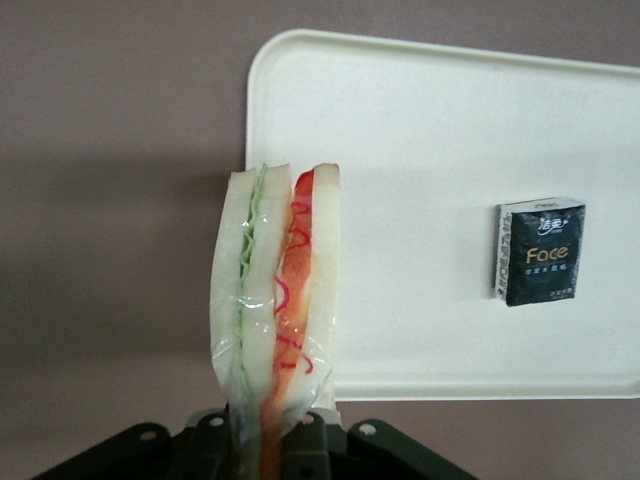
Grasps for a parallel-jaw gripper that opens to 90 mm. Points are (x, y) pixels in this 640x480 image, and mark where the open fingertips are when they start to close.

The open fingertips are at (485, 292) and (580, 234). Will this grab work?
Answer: Yes

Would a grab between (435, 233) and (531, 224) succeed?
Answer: No

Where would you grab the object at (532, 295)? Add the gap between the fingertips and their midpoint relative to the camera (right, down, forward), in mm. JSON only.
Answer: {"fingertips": [[481, 258], [584, 236]], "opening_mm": 86, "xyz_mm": [168, 2, 308]}

